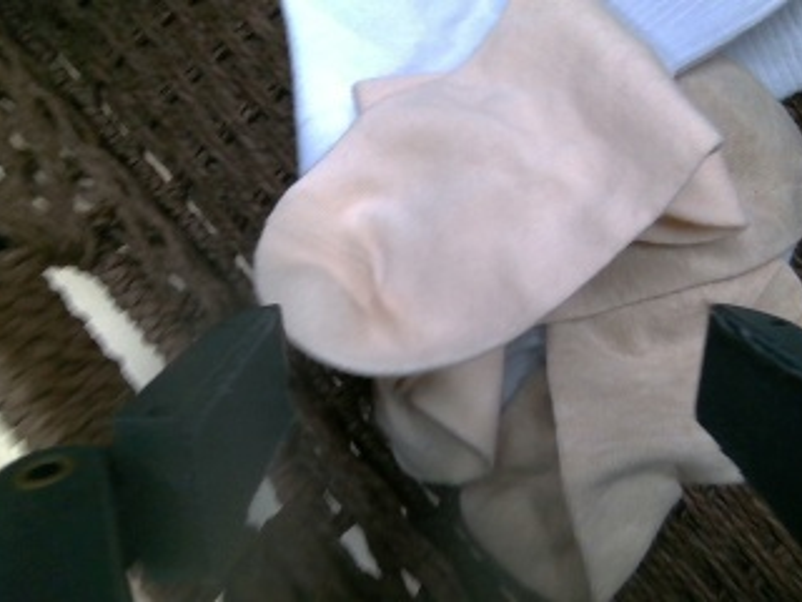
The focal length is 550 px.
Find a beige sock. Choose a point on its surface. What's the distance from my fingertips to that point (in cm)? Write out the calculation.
Where the fingertips would meet: at (485, 332), depth ≈ 11.2 cm
Beige sock: at (505, 171), depth ≈ 13.4 cm
Ahead = object depth - fingertip depth = 13.4 - 11.2 = 2.2 cm
Right of the fingertips ≈ 0.6 cm
Down from the fingertips ≈ -3.8 cm
Total distance = √(ahead² + right² + down²) = √(2.2² + 0.6² + (-3.8)²) = 4.4 cm
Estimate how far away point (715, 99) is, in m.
0.16
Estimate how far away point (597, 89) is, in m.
0.14
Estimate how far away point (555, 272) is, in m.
0.14
